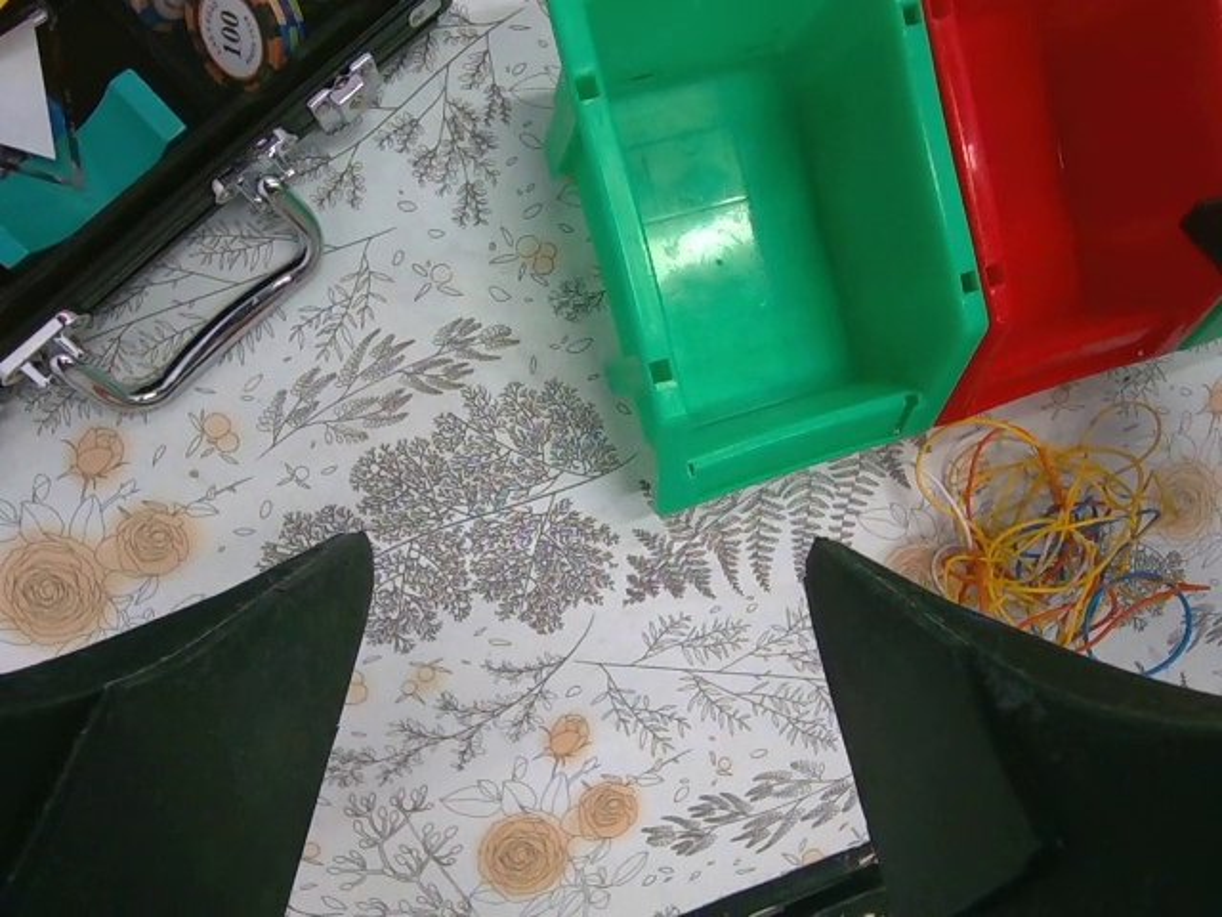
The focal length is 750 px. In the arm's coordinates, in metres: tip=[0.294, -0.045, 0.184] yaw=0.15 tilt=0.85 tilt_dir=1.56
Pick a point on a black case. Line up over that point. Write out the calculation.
Black case: at (73, 276)
Spot straight below the gripper: (522, 493)
Error right in the image ≈ -0.153 m
Error up in the image ≈ 0.076 m
Image right, in the arm's axes = (cos(yaw), sin(yaw)) = (cos(0.15), sin(0.15)) = (0.989, 0.149)
Image up, in the arm's axes = (-sin(yaw), cos(yaw)) = (-0.149, 0.989)
Move = error right · image right + error up · image up = -0.153 · (0.989, 0.149) + 0.076 · (-0.149, 0.989) = (-0.163, 0.052) m
New position = tip + move = (0.294, -0.045) + (-0.163, 0.052) = (0.131, 0.007) m
Length of the move = √((-0.163)² + 0.052²) = 0.171 m
Lined up before the move (within 0.02 m)? 0.171 ≥ 0.02, so no
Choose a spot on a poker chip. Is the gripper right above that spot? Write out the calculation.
Poker chip: at (243, 39)
Spot straight below the gripper: (522, 493)
Error right in the image ≈ -0.099 m
Error up in the image ≈ 0.159 m
Image right, in the arm's axes = (cos(yaw), sin(yaw)) = (cos(0.15), sin(0.15)) = (0.989, 0.149)
Image up, in the arm's axes = (-sin(yaw), cos(yaw)) = (-0.149, 0.989)
Move = error right · image right + error up · image up = -0.099 · (0.989, 0.149) + 0.159 · (-0.149, 0.989) = (-0.122, 0.143) m
New position = tip + move = (0.294, -0.045) + (-0.122, 0.143) = (0.172, 0.098) m
Length of the move = √((-0.122)² + 0.143²) = 0.188 m
Lined up (within 0.02 m)? 0.188 ≥ 0.02, so no
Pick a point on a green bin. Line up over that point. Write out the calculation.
Green bin: at (753, 151)
Spot straight below the gripper: (522, 493)
Error right in the image ≈ 0.095 m
Error up in the image ≈ 0.143 m
Image right, in the arm's axes = (cos(yaw), sin(yaw)) = (cos(0.15), sin(0.15)) = (0.989, 0.149)
Image up, in the arm's axes = (-sin(yaw), cos(yaw)) = (-0.149, 0.989)
Move = error right · image right + error up · image up = 0.095 · (0.989, 0.149) + 0.143 · (-0.149, 0.989) = (0.073, 0.156) m
New position = tip + move = (0.294, -0.045) + (0.073, 0.156) = (0.367, 0.111) m
Length of the move = √(0.073² + 0.156²) = 0.172 m
Lined up before the move (within 0.02 m)? 0.172 ≥ 0.02, so no
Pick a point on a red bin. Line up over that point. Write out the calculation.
Red bin: at (1083, 104)
Spot straight below the gripper: (522, 493)
Error right in the image ≈ 0.232 m
Error up in the image ≈ 0.165 m
Image right, in the arm's axes = (cos(yaw), sin(yaw)) = (cos(0.15), sin(0.15)) = (0.989, 0.149)
Image up, in the arm's axes = (-sin(yaw), cos(yaw)) = (-0.149, 0.989)
Move = error right · image right + error up · image up = 0.232 · (0.989, 0.149) + 0.165 · (-0.149, 0.989) = (0.205, 0.198) m
New position = tip + move = (0.294, -0.045) + (0.205, 0.198) = (0.499, 0.153) m
Length of the move = √(0.205² + 0.198²) = 0.285 m
Lined up before the move (within 0.02 m)? 0.285 ≥ 0.02, so no
